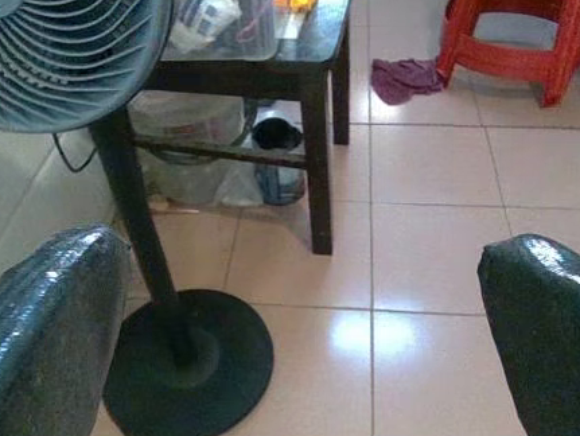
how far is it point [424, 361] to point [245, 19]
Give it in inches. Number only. 23.7
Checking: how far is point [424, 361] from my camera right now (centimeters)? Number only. 90.0
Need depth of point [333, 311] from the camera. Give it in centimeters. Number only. 97.2
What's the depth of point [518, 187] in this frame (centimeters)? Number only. 115.6
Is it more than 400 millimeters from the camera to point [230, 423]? yes
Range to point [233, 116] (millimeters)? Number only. 1052
